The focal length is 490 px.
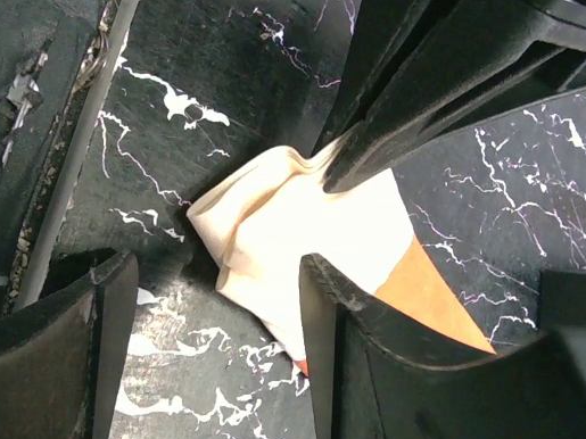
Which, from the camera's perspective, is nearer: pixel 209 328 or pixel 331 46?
pixel 209 328

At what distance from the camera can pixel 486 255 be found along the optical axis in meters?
0.306

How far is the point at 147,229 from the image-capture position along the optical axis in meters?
0.154

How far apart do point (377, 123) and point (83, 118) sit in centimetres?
8.7

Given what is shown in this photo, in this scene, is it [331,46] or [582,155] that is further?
[582,155]

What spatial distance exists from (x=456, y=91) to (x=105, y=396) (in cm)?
11.6

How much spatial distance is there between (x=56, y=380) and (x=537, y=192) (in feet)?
1.127

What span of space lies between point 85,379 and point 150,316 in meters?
0.061

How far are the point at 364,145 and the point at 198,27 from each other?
0.069 m

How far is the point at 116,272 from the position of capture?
0.120m

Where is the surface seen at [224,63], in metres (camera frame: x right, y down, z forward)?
(-0.024, -0.055, 0.171)

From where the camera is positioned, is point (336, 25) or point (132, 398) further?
point (336, 25)

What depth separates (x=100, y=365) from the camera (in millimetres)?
105

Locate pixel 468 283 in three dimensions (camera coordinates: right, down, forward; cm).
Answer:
(9.8, 3.6, 29.3)

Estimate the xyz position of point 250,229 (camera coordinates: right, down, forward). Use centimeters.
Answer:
(-1.4, 0.3, 16.2)

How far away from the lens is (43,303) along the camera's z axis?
3.76 inches

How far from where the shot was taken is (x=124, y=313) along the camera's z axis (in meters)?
0.129

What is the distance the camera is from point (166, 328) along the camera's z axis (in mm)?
160

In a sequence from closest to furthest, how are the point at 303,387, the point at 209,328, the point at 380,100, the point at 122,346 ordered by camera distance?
the point at 122,346 → the point at 380,100 → the point at 209,328 → the point at 303,387

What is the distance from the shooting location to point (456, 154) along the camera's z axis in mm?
279

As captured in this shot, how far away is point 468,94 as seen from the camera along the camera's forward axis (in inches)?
6.05

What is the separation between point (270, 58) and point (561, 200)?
28.6cm

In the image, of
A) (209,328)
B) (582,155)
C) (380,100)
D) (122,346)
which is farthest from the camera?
(582,155)
